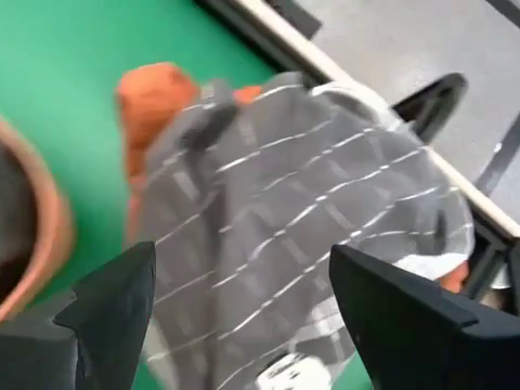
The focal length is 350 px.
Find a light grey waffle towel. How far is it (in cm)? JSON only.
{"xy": [284, 179], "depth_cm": 21.5}
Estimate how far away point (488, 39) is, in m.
1.40
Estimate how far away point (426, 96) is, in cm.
31.6
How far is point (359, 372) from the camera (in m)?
0.28
